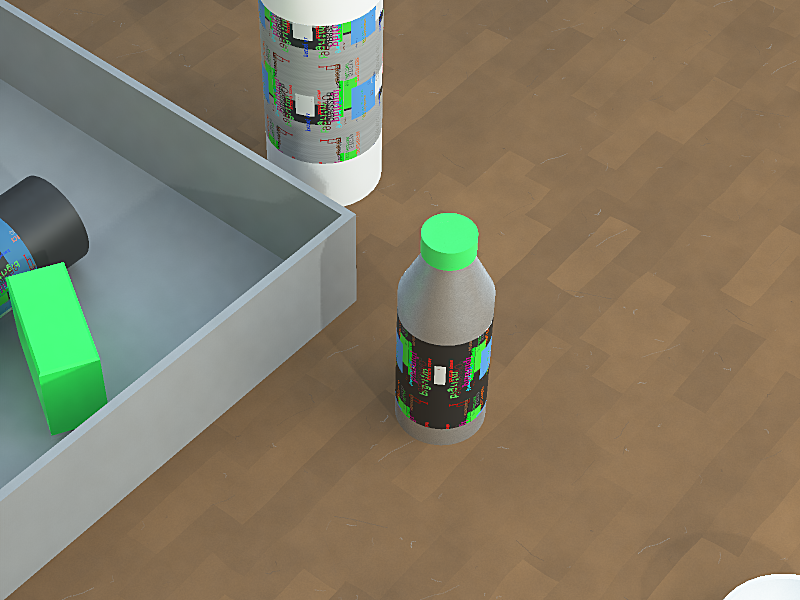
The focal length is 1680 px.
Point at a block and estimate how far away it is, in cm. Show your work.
Position in the image: (57, 346)
Opposite edges: (26, 357), (90, 336)
Span in the image = √((90 - 26)² + (357 - 336)²) = 67 px
Actual span ≈ 3.7 cm
Depth = focal length × actual span / span in the image = 1680 × 3.7 / 67 = 92.8 cm
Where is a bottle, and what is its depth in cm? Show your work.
Position in the image: (444, 334)
Opposite edges: (397, 325), (491, 332)
Span in the image = √((491 - 397)² + (332 - 325)²) = 94 px
Actual span ≈ 5.1 cm
Depth = focal length × actual span / span in the image = 1680 × 5.1 / 94 = 91.1 cm
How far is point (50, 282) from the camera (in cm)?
97.0
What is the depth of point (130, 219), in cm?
108.4
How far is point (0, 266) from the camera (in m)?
0.986
